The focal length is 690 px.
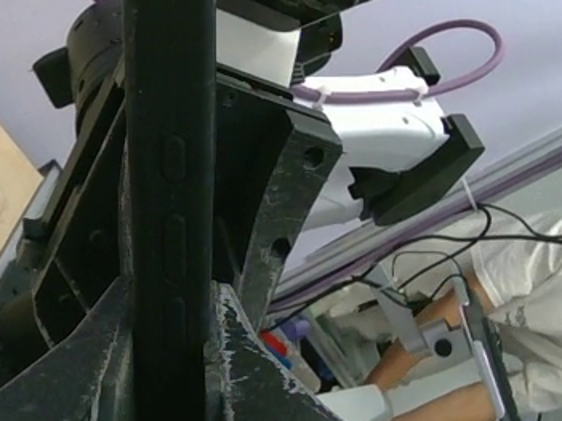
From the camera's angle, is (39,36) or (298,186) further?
(39,36)

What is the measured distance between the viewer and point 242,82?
0.222 metres

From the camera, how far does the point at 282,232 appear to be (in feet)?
0.742

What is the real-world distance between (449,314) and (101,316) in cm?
86.5

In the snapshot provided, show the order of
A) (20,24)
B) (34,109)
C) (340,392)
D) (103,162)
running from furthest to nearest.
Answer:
(340,392), (34,109), (20,24), (103,162)

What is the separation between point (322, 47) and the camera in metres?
0.302

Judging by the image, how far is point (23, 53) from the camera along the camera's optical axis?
763mm

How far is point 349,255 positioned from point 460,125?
0.399 metres

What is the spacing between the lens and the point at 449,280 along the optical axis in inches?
37.17

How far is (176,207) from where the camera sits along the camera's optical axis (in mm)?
97

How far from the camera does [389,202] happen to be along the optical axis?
0.541 metres

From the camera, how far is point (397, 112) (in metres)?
0.465

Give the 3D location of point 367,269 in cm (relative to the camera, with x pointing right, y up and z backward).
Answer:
(10.6, -7.4, -88.8)

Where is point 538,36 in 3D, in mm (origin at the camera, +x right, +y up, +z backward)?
(286, 196, -791)

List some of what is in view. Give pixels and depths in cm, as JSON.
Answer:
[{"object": "black phone case", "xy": [168, 125], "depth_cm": 9.2}]

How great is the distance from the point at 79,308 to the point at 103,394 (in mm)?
146

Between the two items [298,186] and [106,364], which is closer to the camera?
[106,364]

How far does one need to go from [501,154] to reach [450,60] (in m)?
0.138
